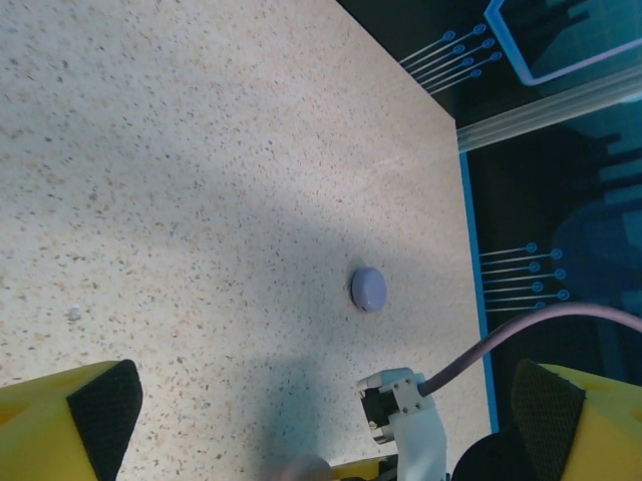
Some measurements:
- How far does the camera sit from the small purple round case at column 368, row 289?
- Its depth is about 41.2 centimeters.
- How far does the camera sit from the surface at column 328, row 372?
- Its depth is about 37.0 centimeters.
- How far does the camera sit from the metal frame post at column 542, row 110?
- Its depth is about 73.1 centimeters.
